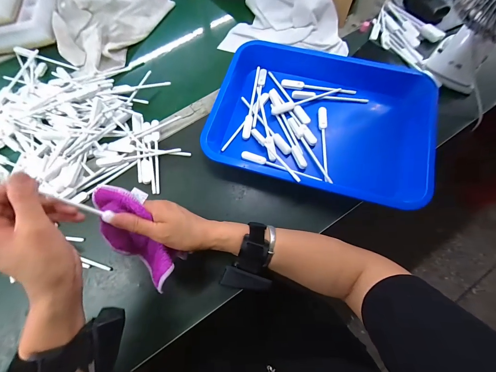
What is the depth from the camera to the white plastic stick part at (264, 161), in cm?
41.3
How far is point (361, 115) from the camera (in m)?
0.40
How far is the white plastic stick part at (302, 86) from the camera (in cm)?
46.5
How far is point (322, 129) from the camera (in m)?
0.41
